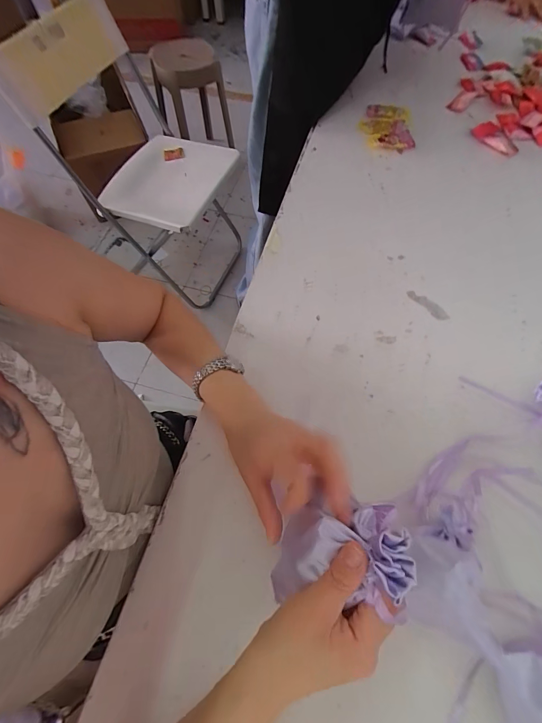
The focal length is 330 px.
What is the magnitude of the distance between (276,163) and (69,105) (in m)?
1.129

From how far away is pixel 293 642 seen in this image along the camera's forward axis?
21.8 centimetres

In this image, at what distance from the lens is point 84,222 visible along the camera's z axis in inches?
41.44

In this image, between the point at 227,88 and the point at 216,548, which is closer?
the point at 216,548

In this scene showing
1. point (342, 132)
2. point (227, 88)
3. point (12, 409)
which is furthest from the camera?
point (227, 88)

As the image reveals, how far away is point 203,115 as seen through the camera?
1.892 m

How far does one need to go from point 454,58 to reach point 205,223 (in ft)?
3.472

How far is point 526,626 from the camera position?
0.319 meters

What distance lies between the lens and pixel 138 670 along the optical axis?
0.308 meters

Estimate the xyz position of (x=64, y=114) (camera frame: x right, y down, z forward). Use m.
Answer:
(-0.800, -0.959, 1.300)

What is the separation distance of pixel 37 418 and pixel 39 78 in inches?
45.32

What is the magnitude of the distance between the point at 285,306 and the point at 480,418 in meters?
0.286

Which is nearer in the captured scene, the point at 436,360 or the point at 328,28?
the point at 436,360

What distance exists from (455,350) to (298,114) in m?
0.513

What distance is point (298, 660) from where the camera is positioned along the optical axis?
0.700ft

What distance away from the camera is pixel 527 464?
383mm

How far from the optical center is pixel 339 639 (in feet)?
0.705

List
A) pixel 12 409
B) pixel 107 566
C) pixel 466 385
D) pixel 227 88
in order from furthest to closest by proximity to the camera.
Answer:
1. pixel 227 88
2. pixel 466 385
3. pixel 107 566
4. pixel 12 409

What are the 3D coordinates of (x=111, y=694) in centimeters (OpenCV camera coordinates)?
(-14.3, 29.8, 30.0)

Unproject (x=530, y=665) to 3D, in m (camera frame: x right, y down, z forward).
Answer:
(0.222, 0.260, 0.287)

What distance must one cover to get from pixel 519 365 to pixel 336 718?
43.4 cm

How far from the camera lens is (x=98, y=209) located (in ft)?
3.287
